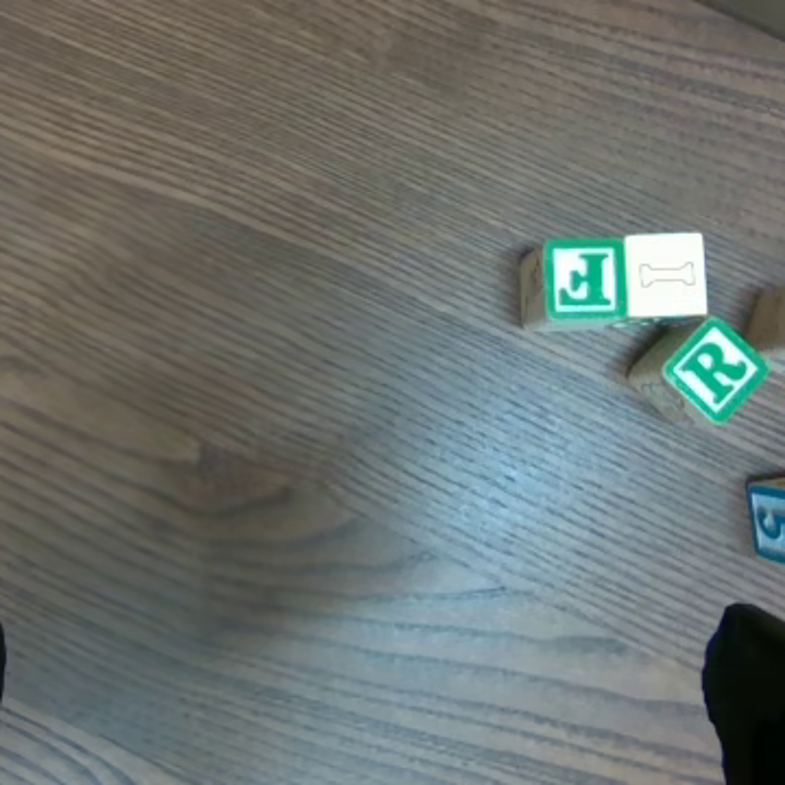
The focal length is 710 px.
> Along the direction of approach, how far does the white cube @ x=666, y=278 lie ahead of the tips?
17.9 centimeters
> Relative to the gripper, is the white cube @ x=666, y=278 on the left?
no
